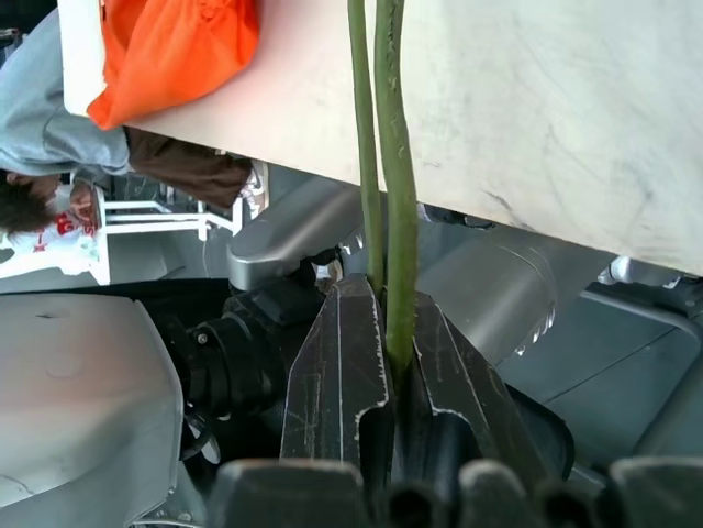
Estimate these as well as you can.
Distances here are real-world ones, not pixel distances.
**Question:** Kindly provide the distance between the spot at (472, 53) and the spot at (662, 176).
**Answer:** 6.5 cm

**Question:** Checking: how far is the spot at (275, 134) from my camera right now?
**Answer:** 22.2 cm

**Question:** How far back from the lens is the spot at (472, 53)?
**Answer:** 13.3 cm

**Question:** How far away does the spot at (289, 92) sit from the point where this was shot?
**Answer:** 21.0 cm

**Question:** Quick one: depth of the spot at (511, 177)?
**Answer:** 12.8 cm

